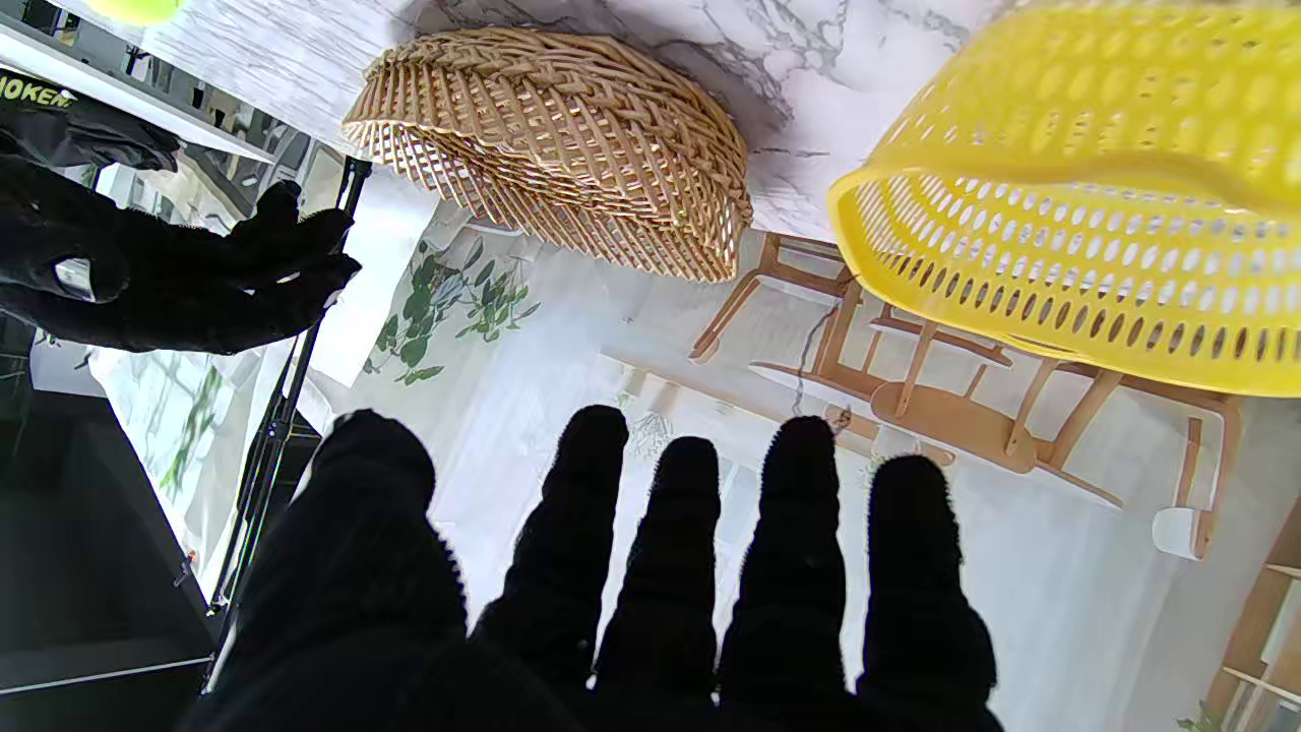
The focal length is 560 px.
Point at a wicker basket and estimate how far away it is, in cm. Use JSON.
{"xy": [535, 120], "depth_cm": 26.2}
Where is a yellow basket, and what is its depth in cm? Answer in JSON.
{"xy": [1068, 211], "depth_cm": 24.3}
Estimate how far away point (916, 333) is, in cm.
66.0
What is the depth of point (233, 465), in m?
1.463
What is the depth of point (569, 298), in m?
0.902
